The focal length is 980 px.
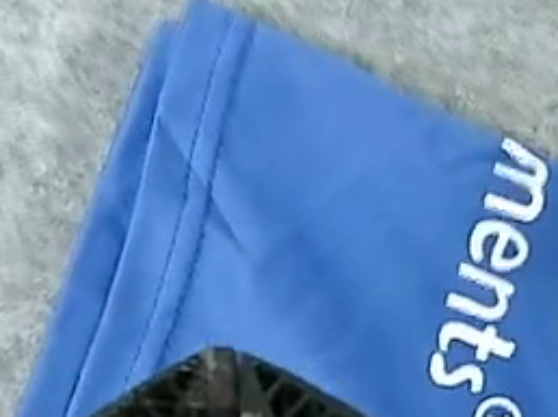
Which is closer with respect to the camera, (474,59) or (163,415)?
(163,415)

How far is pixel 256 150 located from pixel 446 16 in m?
0.058

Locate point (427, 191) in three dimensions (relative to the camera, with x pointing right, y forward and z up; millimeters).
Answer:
(36, 237, 4)

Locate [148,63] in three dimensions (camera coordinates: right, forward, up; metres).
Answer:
(-0.032, 0.239, 0.035)

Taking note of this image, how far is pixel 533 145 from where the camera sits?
24.1 cm

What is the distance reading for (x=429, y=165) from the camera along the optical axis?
23.7cm

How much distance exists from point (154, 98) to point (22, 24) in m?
0.038

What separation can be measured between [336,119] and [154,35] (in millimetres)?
49

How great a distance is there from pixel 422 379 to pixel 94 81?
0.107 m

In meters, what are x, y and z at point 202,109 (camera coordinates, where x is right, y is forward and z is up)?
(-0.018, 0.235, 0.024)

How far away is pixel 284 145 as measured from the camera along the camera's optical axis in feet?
0.774

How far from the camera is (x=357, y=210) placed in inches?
9.33

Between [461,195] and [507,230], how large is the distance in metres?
0.014

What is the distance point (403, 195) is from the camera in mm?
237

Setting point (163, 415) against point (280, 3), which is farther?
point (280, 3)

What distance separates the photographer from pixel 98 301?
9.19 inches

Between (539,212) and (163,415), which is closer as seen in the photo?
(163,415)

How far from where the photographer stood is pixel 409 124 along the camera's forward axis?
238mm

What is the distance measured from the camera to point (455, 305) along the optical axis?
9.30 inches

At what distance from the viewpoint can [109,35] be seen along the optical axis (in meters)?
0.241
